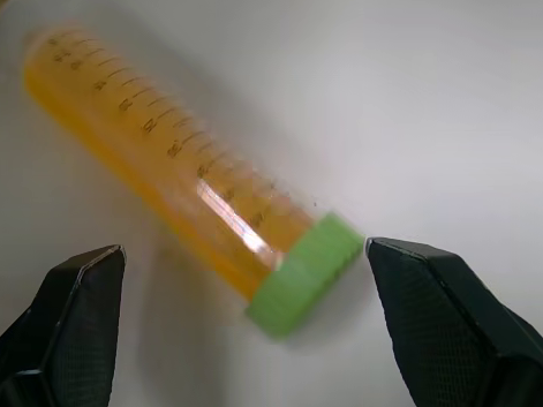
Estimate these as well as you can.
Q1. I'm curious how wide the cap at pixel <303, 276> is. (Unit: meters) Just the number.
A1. 0.012

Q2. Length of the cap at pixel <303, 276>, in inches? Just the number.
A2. 1.2

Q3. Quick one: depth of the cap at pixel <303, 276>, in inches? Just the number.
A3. 4.0

